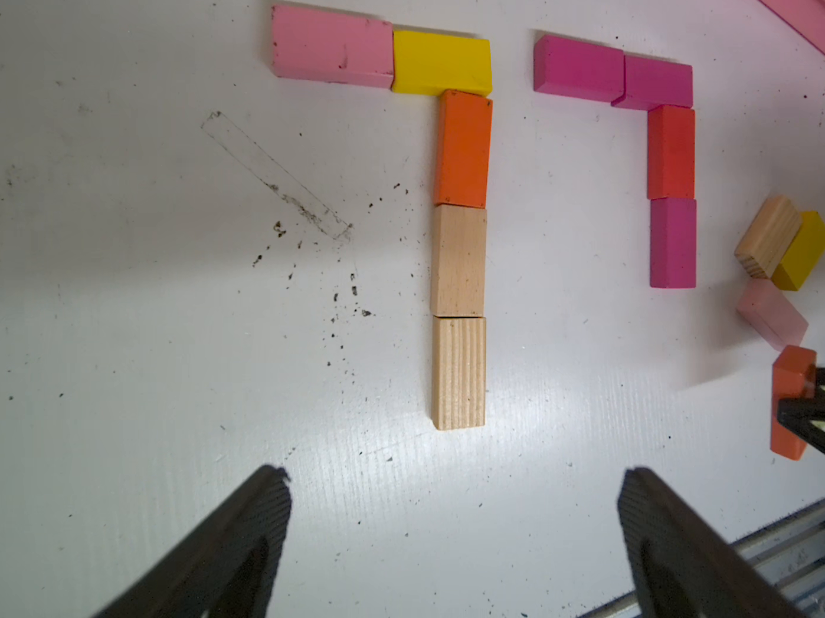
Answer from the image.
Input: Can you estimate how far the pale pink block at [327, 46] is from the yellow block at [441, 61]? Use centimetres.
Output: ~6.1 cm
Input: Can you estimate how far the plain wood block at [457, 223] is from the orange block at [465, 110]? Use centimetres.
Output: ~6.1 cm
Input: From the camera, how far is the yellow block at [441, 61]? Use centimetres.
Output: ~22.1 cm
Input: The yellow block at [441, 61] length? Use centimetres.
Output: ~5.5 cm
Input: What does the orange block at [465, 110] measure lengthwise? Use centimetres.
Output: ~6.0 cm
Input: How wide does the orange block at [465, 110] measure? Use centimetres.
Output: ~3.0 cm
